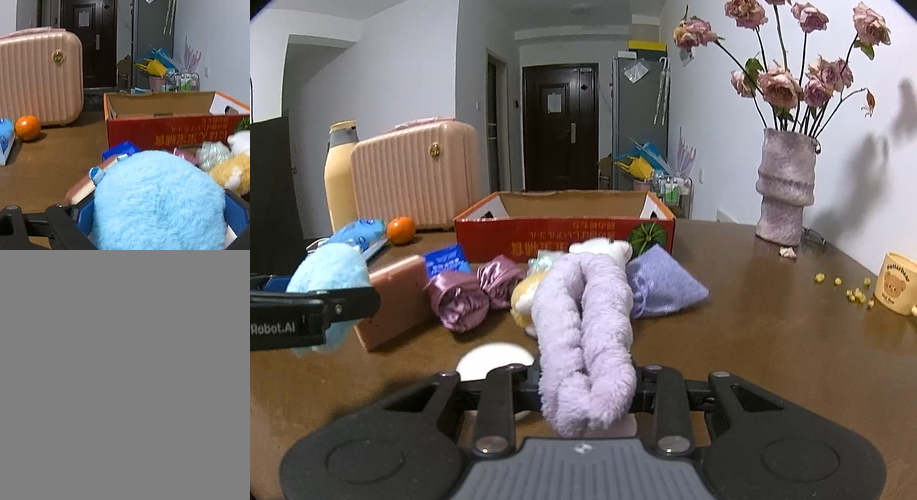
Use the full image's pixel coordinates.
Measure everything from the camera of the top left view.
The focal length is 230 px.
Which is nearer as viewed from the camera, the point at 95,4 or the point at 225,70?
the point at 225,70

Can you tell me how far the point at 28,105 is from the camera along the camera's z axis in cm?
55.9

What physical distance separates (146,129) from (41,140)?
0.839ft

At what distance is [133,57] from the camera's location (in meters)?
3.10

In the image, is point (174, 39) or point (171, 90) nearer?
point (171, 90)

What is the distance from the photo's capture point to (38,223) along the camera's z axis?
9.3 cm

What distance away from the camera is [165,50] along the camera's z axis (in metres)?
2.84

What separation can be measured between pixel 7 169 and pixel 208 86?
186.1 cm

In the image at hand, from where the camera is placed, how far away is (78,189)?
22.4cm

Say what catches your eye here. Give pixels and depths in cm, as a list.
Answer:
- small orange (28, 128): 50.3 cm
- curly yellow-and-white plush (249, 168): 26.7 cm
- ribbed pink suitcase (27, 81): 53.8 cm

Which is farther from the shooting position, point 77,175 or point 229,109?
point 229,109

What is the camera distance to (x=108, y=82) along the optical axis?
4.95m

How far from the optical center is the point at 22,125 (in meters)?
0.50

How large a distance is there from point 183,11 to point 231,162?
269.5cm

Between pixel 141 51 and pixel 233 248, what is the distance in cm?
316.1

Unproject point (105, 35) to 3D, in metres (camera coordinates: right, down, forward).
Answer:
(-0.459, -1.848, 4.603)

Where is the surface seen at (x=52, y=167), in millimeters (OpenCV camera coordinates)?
(-134, 74, 408)

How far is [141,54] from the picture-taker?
10.023 feet
